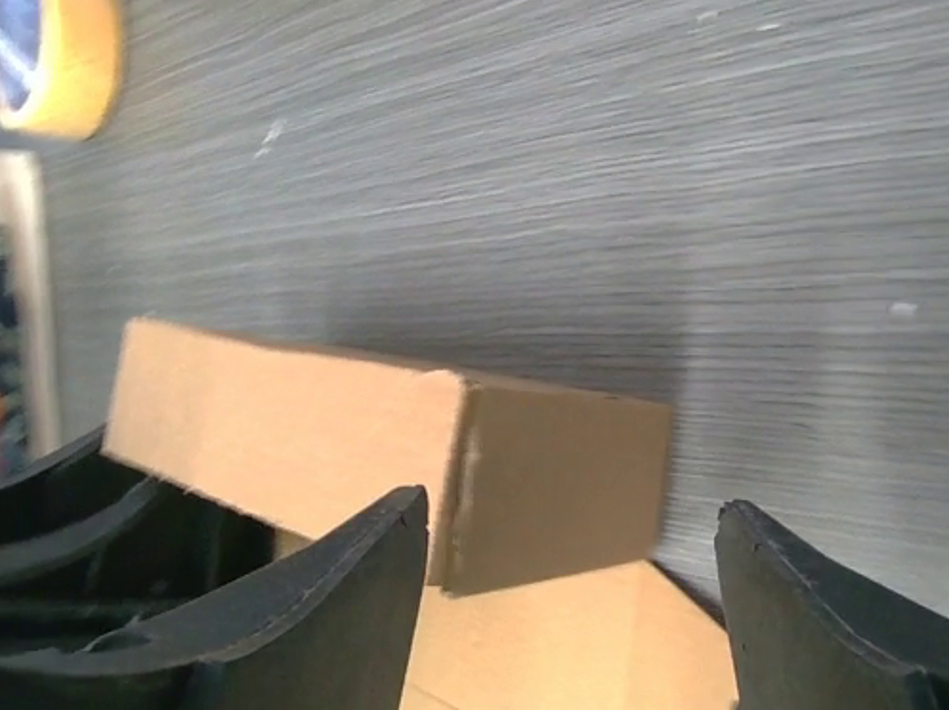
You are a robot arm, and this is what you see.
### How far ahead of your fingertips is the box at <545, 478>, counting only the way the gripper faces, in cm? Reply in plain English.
The box at <545, 478> is 3.0 centimetres ahead.

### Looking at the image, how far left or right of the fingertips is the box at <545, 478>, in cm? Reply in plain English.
Something like 0.7 centimetres to the left.

